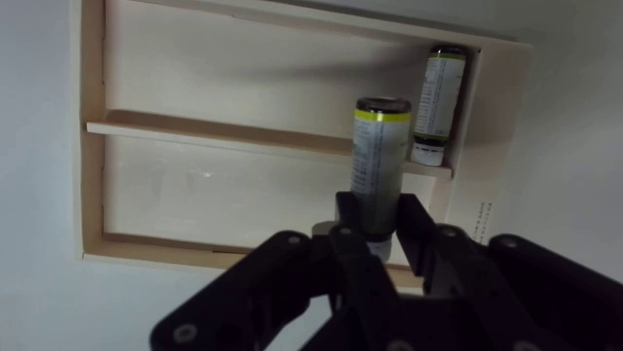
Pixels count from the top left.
<question>By the rule that equal-sized things look smaller with distance, which of two equal-sized objects at these positions would seem smallest, the white-labelled bottle @ [381, 166] or the similar white bottle @ [440, 95]? Format: JSON</question>
<answer>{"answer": "the similar white bottle"}</answer>
<question>Is it true that the similar white bottle @ [440, 95] is closer to the camera than the white-labelled bottle @ [381, 166]? Format: JSON</question>
<answer>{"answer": "no"}</answer>
